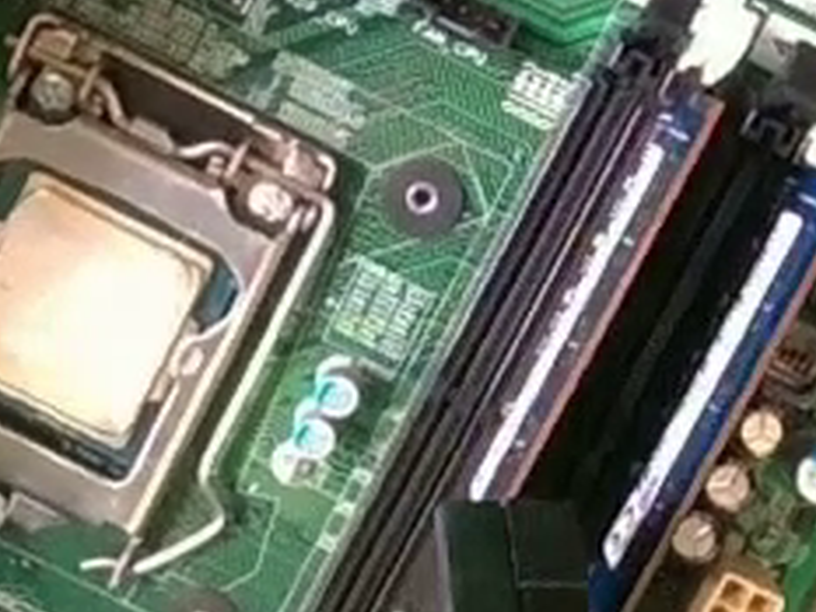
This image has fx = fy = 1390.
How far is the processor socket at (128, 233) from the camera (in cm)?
21.1
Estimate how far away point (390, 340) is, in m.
0.21
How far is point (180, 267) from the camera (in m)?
0.20
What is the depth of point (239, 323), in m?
0.20
